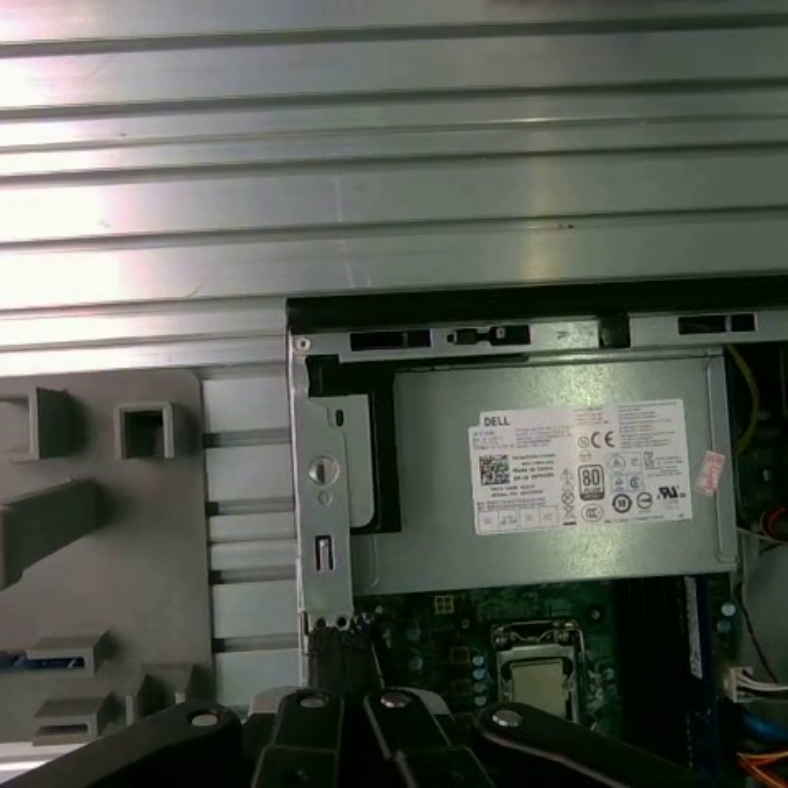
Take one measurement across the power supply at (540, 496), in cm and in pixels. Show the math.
Physical size ≈ 7.6 cm
Edge pixels: (532, 364), (546, 582)
Size in the image = √((546 - 532)² + (582 - 364)²) = 218 px
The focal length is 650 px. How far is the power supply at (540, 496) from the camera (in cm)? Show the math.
Distance = focal length × physical size / size in the image = 650 × 7.6 / 218 = 22.7 cm
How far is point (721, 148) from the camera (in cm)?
39.1
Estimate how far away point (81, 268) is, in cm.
38.1
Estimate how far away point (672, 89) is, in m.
0.392
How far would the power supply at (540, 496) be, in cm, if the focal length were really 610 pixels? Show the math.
Distance = focal length × physical size / size in the image = 610 × 7.6 / 218 = 21.3 cm
